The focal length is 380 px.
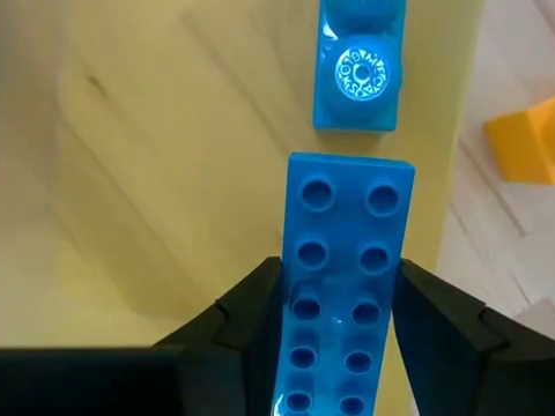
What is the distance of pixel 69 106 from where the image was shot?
19.9cm

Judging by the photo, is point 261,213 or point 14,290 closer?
point 261,213

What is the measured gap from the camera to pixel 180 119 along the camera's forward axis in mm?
192

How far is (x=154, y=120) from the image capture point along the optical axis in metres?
0.193

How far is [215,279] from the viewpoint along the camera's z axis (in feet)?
0.648

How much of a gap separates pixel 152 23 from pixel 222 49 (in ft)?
0.123

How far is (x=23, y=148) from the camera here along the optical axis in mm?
205

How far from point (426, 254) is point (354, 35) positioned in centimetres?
11.0

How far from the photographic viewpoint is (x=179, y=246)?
0.651ft

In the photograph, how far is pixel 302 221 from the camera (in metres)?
0.094

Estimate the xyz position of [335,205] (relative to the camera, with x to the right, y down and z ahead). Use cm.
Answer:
(1.4, -0.1, 9.2)

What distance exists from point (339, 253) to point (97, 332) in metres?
0.171

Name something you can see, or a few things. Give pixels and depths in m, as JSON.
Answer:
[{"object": "long blue brick", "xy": [340, 272], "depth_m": 0.096}]

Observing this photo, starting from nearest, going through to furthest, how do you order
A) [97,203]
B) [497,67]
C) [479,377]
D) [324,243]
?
[479,377] → [324,243] → [497,67] → [97,203]

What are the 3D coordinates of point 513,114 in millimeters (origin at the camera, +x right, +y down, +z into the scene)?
(95, -38, 145)

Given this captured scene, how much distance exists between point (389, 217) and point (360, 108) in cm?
5.0

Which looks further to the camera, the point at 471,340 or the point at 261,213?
the point at 261,213

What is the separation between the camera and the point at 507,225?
6.88 inches
